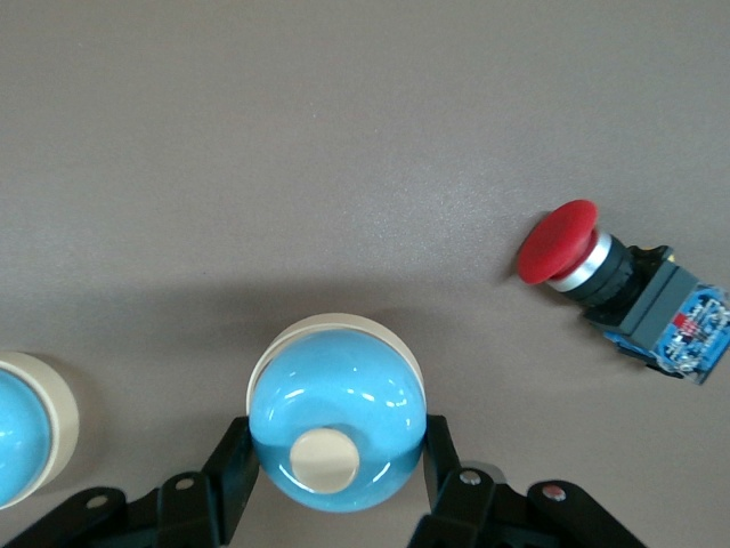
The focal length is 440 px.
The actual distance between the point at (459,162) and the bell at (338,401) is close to 11.3 centimetres.
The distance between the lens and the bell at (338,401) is 12.2 centimetres.
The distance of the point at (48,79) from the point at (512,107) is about 19.5 centimetres.
